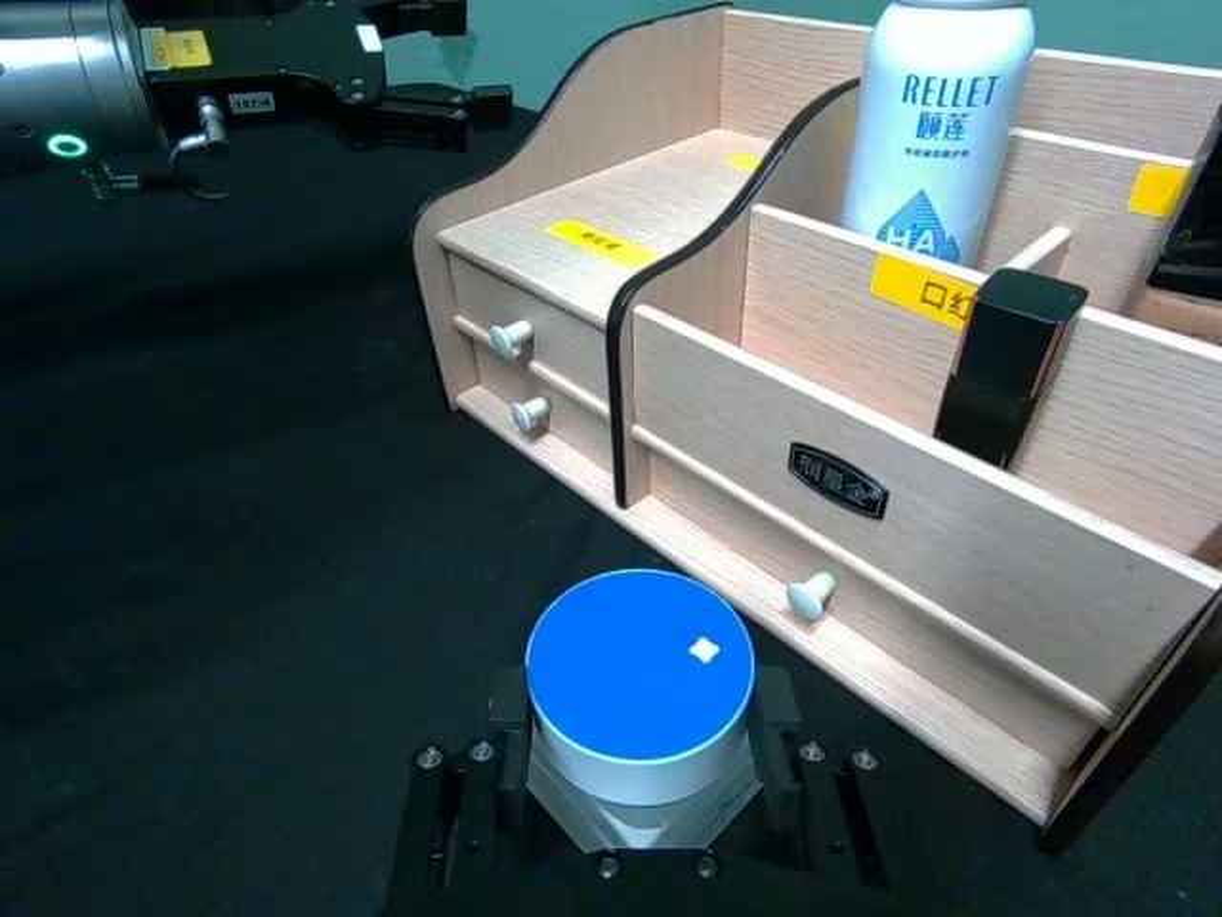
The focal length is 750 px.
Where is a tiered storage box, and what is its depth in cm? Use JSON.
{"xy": [671, 213], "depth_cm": 30.4}
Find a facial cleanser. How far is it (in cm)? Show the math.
Pixel: (944, 113)
Edges: (857, 97), (1007, 137)
Size in the image = √((1007 - 857)² + (137 - 97)²) = 155 px
True size ≈ 4.3 cm
Distance from the camera = focal length · true size / size in the image = 750 · 4.3 / 155 = 20.8 cm
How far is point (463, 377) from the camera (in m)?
0.34
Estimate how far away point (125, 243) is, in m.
0.51
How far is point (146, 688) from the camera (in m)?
0.24
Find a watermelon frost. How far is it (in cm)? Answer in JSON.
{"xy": [642, 692], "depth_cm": 14.9}
